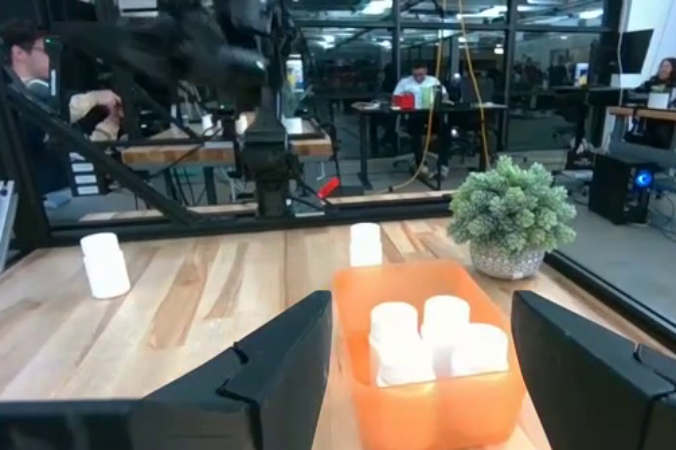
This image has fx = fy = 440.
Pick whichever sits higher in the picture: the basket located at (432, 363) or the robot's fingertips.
the robot's fingertips

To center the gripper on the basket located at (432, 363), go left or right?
right

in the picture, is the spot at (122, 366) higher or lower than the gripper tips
lower

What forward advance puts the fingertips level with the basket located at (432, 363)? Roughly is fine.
17 cm

